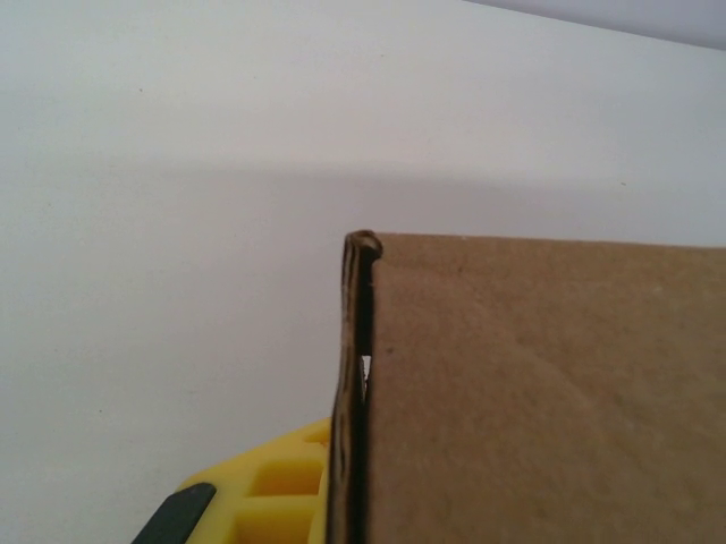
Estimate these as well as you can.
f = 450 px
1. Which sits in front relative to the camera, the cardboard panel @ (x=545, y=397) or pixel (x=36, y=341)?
The cardboard panel @ (x=545, y=397)
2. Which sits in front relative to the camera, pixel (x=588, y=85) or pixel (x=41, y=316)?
Pixel (x=41, y=316)
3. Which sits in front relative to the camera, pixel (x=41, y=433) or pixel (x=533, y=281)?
Pixel (x=533, y=281)
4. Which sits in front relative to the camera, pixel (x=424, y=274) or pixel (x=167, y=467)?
Pixel (x=424, y=274)
